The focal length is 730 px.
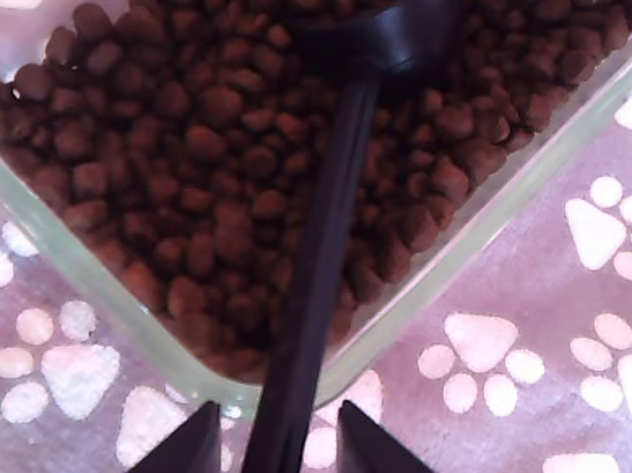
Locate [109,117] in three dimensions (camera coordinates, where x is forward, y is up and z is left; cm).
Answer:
(18.3, 3.0, 5.2)

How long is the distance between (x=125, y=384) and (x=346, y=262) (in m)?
0.072

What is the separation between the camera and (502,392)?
0.206 meters

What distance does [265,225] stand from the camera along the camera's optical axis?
0.561 feet

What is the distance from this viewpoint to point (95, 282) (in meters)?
0.138

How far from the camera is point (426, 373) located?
0.671 feet

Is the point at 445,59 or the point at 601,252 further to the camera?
the point at 601,252

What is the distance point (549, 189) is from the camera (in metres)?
0.233

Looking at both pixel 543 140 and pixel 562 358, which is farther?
pixel 562 358

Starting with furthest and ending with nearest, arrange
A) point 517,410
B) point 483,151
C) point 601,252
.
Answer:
1. point 601,252
2. point 517,410
3. point 483,151

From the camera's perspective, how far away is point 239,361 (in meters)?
0.140

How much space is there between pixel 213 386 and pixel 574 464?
11.7cm

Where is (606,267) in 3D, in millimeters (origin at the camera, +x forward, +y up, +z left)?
(227, -9, -87)

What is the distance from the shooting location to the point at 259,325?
0.495ft

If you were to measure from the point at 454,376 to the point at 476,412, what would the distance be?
0.037ft

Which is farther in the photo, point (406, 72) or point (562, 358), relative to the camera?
point (562, 358)

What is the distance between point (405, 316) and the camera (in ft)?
0.482

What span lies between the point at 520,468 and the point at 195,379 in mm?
107

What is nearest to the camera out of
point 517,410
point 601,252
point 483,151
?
point 483,151

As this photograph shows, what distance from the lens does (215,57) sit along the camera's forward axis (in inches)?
7.47

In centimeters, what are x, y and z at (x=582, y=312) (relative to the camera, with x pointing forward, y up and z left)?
(21.9, -2.2, -7.7)

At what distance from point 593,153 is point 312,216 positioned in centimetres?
12.8

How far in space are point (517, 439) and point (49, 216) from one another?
5.38 inches
